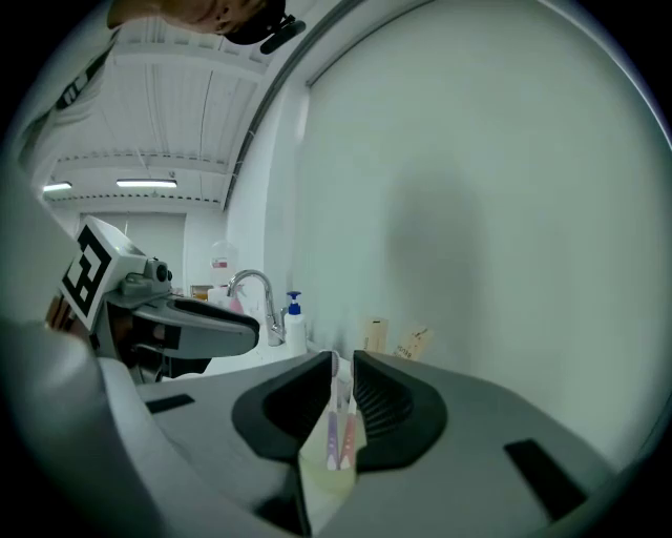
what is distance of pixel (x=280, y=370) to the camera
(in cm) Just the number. 7.3
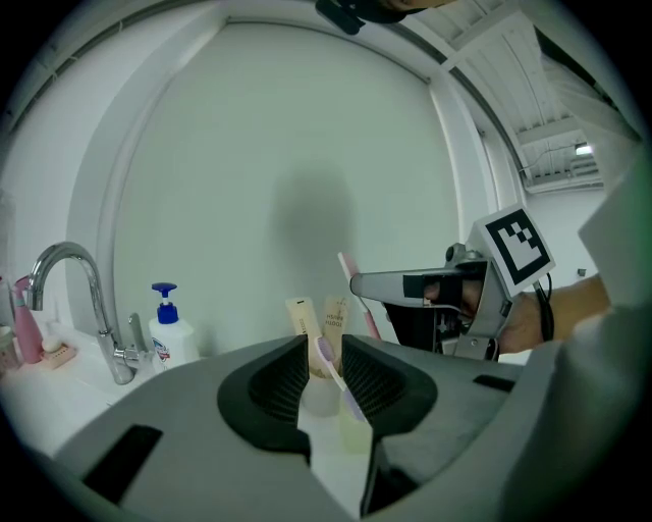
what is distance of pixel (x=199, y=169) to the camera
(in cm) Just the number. 32.2
